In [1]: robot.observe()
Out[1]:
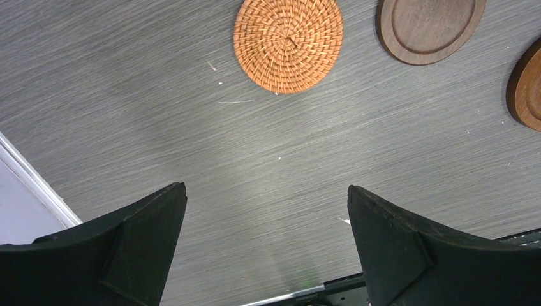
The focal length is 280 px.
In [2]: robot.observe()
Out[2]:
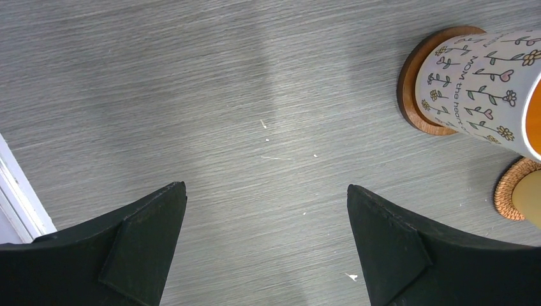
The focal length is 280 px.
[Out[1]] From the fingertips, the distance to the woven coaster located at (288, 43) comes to 0.156 meters.
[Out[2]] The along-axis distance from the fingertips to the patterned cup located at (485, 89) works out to 0.078 meters.
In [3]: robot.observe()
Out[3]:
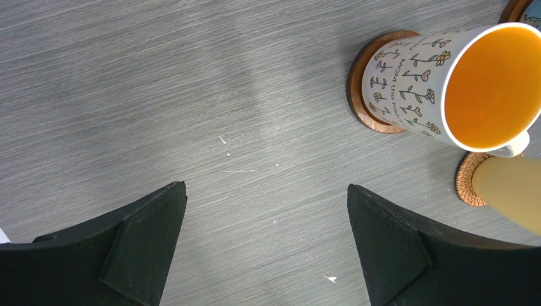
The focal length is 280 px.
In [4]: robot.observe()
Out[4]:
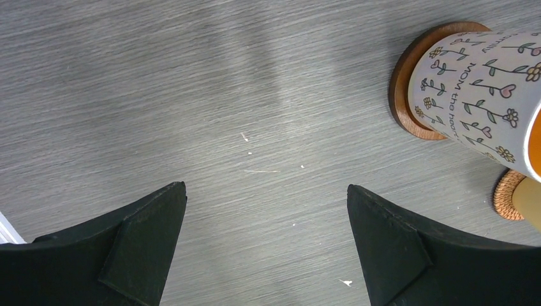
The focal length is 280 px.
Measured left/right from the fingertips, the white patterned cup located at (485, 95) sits 0.137 meters right.
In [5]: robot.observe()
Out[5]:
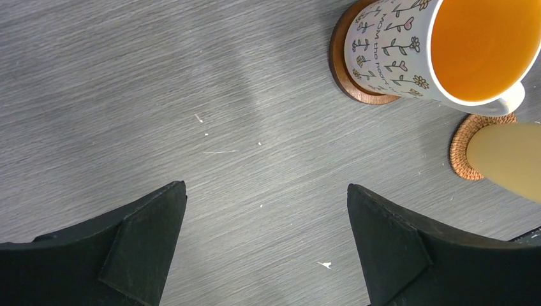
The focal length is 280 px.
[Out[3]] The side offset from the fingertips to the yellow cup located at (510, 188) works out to 0.269 meters right.
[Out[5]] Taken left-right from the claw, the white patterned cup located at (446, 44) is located 0.152 meters right.
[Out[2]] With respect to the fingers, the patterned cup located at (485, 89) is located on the right.
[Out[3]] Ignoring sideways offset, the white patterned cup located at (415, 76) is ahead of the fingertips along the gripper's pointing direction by 0.095 meters.
